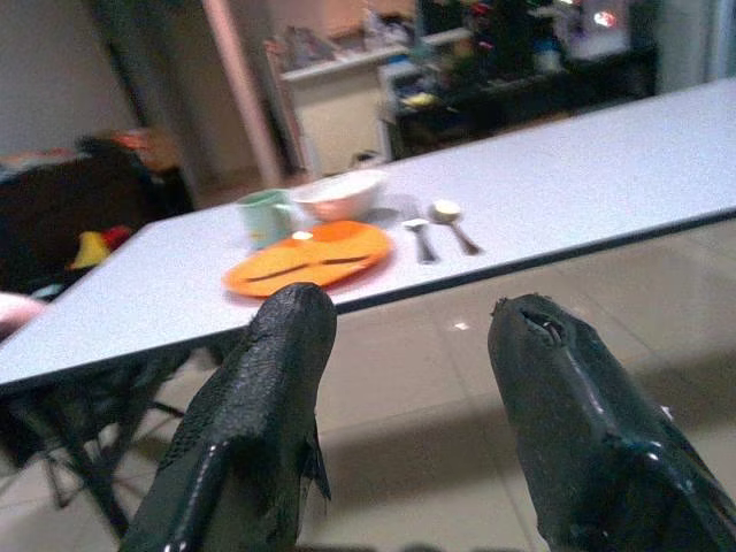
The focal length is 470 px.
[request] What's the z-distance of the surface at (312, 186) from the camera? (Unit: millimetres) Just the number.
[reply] 786
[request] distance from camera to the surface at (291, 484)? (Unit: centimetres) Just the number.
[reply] 6.9
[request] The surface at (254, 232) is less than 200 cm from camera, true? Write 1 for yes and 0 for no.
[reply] 1
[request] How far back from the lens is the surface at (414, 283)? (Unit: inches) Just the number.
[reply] 20.4
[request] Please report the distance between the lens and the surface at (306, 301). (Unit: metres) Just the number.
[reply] 0.086
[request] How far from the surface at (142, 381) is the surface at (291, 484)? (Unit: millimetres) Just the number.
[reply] 887
